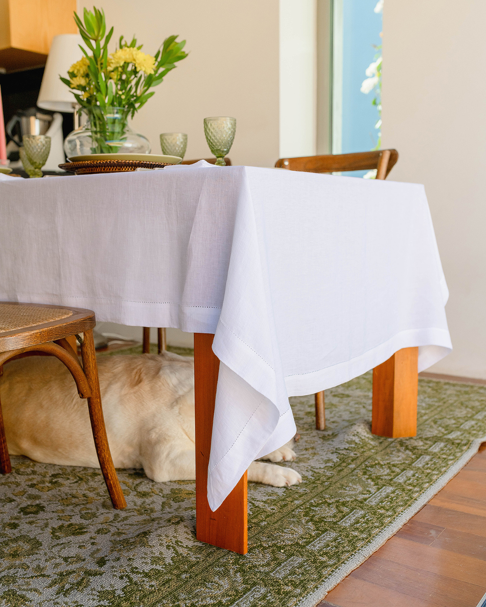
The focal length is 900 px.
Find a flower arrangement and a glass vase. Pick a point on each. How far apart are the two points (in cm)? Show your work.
Flower arrangement: pixel (118, 67), depth ≈ 231.9 cm
Glass vase: pixel (105, 134), depth ≈ 233.8 cm
Difference across the image ≈ 17.3 cm
Depth difference = 233.8 - 231.9 = 1.9 cm
Straight-line distance = sqrt(difference across the image^2 + depth difference^2) = sqrt(17.3^2 + 1.9^2) = 17.4 cm
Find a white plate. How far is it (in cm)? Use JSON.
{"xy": [128, 157], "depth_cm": 223.7}
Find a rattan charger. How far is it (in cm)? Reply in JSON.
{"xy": [109, 166], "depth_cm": 223.0}
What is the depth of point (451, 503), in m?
2.25
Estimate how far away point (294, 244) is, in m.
1.94
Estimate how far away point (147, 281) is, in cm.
196.7
